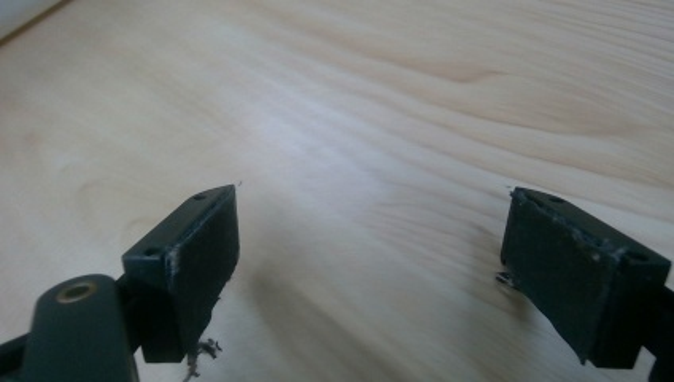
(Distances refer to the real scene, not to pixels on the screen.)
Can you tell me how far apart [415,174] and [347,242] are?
34 millimetres

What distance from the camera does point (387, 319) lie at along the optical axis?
0.10m

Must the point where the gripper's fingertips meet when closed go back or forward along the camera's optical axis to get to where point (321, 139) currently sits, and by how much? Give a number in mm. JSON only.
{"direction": "forward", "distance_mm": 21}

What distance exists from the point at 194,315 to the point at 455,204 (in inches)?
3.31

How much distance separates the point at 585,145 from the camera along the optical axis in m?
0.12

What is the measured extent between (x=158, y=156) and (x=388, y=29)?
11.5cm

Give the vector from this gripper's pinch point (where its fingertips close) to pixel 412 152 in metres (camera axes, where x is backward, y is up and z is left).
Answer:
(-0.014, 0.021, -0.019)

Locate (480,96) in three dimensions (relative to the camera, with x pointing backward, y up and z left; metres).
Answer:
(-0.135, 0.037, -0.057)

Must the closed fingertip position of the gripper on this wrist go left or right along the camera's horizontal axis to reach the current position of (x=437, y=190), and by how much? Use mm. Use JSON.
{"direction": "right", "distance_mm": 26}

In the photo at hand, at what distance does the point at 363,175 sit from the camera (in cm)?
12.4

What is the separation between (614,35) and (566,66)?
27 millimetres

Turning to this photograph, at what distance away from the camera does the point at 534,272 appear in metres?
0.08

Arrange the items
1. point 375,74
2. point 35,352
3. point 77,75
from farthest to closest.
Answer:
point 77,75
point 375,74
point 35,352

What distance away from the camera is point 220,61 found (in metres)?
0.16

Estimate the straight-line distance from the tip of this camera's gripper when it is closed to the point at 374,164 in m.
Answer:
0.02

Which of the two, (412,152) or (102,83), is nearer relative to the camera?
(412,152)

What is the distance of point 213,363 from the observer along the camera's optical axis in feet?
0.33

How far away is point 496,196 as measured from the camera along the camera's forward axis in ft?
0.38

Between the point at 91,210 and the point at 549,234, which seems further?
the point at 91,210

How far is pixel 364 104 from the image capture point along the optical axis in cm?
13.9

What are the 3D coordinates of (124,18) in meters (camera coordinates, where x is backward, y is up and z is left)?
(-0.186, 0.093, 0.115)

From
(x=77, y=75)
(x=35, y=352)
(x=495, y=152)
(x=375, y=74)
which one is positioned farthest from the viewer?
(x=77, y=75)

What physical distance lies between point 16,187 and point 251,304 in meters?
0.11

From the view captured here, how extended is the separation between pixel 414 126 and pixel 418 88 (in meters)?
0.02

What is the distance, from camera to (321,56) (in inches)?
6.11

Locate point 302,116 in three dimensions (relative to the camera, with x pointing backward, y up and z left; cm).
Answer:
(-13.9, 3.0, 1.4)

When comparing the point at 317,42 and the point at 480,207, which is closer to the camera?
the point at 480,207
